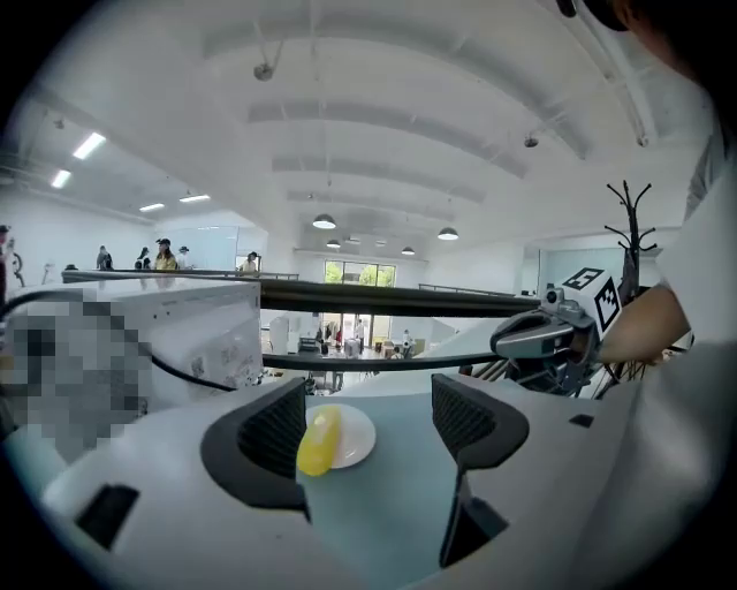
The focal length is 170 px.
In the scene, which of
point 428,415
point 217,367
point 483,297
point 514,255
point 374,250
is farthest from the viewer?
point 374,250

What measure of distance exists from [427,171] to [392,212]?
6.445 feet

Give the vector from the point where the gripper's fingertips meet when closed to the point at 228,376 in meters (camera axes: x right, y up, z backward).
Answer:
(-0.231, -0.077, -0.103)

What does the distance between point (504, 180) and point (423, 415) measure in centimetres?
462.6

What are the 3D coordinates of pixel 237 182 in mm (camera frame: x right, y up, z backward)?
(-2176, 1821, -2150)

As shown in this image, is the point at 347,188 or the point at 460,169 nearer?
the point at 460,169

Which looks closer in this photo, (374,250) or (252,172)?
(252,172)

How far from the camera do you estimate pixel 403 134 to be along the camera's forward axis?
2272mm

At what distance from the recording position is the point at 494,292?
12.712 ft

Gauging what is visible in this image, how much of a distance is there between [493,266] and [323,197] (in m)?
5.074

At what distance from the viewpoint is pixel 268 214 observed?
357.8cm

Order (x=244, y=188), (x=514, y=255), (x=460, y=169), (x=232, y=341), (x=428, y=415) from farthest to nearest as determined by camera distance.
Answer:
(x=514, y=255), (x=460, y=169), (x=244, y=188), (x=428, y=415), (x=232, y=341)

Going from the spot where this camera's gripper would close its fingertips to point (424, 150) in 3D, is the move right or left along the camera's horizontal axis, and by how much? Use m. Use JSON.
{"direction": "right", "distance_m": 0.980}

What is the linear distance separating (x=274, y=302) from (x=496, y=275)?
4.967 m

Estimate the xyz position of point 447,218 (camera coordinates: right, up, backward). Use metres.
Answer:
(2.403, 2.354, -4.935)

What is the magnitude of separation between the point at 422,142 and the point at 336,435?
372.1 cm

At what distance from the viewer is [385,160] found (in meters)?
3.034

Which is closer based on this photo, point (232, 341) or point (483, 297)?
point (232, 341)

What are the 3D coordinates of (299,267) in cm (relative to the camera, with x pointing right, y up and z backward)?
(-269.7, 98.0, -634.1)

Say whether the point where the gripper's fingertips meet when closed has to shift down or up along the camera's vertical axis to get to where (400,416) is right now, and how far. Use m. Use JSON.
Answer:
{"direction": "down", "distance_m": 0.199}

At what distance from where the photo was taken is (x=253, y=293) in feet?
1.110

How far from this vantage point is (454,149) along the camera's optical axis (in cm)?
239.6

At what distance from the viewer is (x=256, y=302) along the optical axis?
347 millimetres

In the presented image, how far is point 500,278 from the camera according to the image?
377.9 centimetres

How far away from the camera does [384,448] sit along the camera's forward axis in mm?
225

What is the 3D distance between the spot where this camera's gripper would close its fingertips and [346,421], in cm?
24.9

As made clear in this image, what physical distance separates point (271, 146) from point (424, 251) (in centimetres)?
591.0
